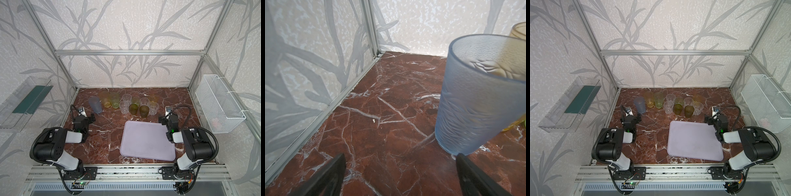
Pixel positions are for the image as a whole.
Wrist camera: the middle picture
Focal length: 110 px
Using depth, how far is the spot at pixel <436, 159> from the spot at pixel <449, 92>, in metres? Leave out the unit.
0.112

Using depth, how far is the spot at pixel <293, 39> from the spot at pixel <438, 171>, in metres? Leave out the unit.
0.350

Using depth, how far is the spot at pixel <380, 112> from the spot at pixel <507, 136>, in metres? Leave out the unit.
0.232

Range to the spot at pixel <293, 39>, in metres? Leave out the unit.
0.236

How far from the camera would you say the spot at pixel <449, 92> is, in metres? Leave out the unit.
0.104

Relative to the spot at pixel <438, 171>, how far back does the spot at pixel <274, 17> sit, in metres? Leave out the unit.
0.051

